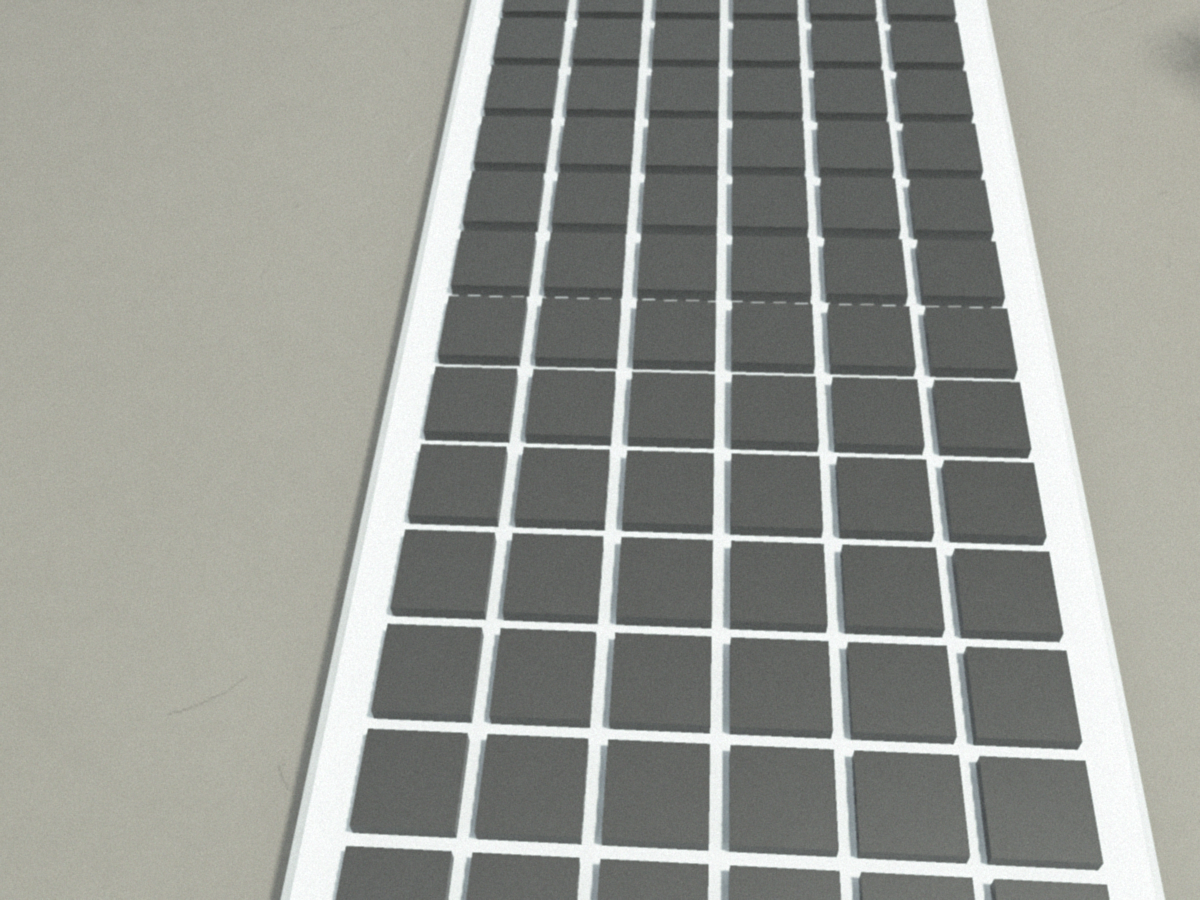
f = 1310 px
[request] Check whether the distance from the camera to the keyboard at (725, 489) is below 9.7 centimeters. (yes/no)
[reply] No.
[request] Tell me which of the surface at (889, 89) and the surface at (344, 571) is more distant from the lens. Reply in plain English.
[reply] Depth comparison of the surface at (889, 89) and the surface at (344, 571): the farther is the surface at (889, 89).
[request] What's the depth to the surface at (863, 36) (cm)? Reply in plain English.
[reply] In this image, the depth of the surface at (863, 36) is roughly 31 centimeters.
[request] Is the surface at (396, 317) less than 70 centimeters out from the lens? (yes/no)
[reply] Yes.
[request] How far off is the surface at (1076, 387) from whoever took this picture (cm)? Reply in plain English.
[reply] From the lens, the surface at (1076, 387) is about 27 centimeters away.
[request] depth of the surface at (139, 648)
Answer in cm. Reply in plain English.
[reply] The surface at (139, 648) has a depth from the camera of 24 centimeters.
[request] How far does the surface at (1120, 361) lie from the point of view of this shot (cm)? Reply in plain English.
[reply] The surface at (1120, 361) lies at roughly 27 centimeters from the camera.
